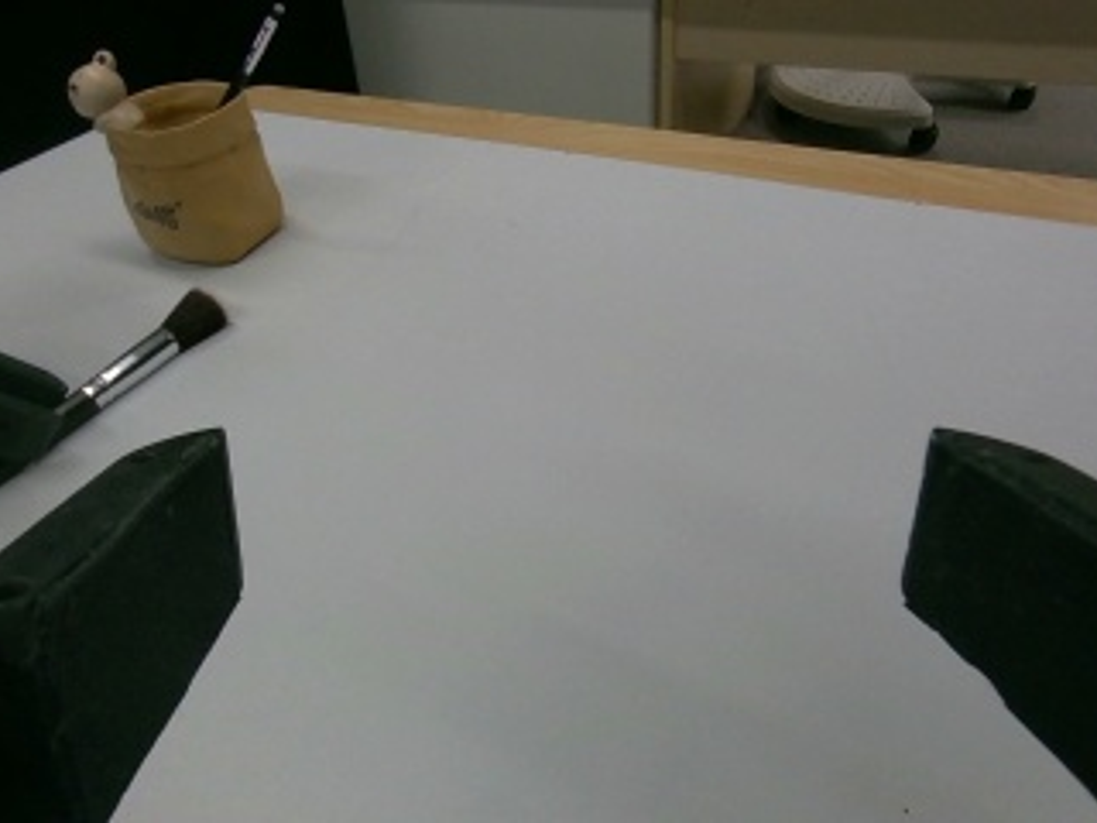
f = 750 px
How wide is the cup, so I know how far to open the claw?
Approximately 75 mm
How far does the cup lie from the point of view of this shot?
Approximately 380 mm
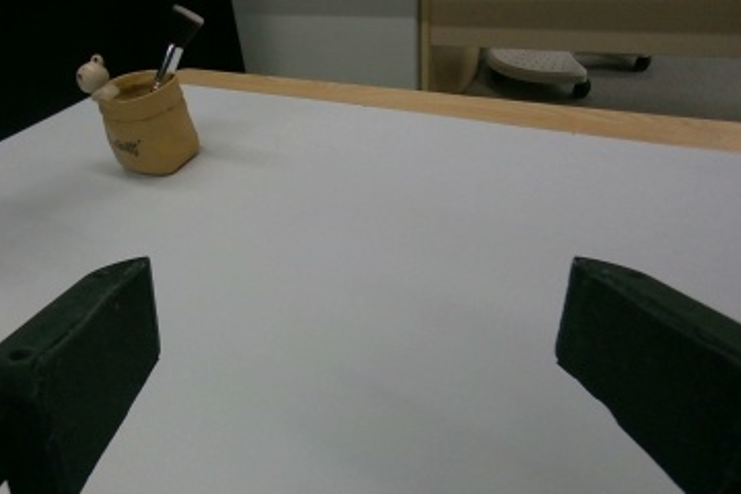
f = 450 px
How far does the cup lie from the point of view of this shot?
Approximately 386 mm
